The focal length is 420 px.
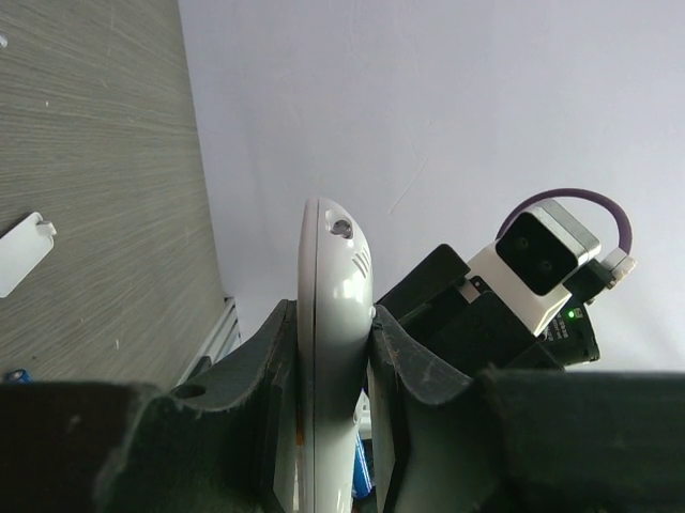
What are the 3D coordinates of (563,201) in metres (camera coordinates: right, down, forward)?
(0.396, -0.103, 0.751)

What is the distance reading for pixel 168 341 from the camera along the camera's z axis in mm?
468

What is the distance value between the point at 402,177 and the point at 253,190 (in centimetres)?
25.7

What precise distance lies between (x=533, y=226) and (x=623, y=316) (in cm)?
74.3

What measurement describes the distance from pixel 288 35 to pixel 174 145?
269mm

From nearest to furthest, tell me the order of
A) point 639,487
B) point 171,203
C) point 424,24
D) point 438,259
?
point 639,487, point 438,259, point 171,203, point 424,24

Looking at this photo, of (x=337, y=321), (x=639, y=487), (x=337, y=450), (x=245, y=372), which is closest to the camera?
(x=639, y=487)

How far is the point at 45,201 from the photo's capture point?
281 mm

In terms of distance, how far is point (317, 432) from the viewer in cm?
12.7

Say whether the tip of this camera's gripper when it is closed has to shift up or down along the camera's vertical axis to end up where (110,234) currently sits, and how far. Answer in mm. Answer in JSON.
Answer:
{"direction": "up", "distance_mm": 39}

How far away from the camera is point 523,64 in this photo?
691 mm

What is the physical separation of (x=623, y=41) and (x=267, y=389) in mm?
867

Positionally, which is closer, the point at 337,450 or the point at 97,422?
the point at 97,422

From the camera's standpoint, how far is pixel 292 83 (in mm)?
678

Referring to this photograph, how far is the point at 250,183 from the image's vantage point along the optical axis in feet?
2.331

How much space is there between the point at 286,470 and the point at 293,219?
25.49 inches

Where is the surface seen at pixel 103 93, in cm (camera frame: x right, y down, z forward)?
(-21.6, -14.9, 37.3)

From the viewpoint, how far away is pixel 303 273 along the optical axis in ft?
0.373

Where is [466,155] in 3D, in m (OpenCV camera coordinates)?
(0.211, -0.178, 0.722)

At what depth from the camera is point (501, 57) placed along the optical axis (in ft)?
2.251

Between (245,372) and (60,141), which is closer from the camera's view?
(245,372)

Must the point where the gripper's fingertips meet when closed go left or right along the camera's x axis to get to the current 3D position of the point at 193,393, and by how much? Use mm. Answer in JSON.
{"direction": "left", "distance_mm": 23}

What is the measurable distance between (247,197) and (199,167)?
95 mm

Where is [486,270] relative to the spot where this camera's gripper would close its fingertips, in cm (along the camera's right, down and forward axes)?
(9.1, -1.1, 10.8)

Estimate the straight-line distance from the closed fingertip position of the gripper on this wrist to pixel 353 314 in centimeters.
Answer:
3.7

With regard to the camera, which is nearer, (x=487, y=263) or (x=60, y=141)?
(x=487, y=263)

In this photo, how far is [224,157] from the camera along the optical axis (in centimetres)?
69.7
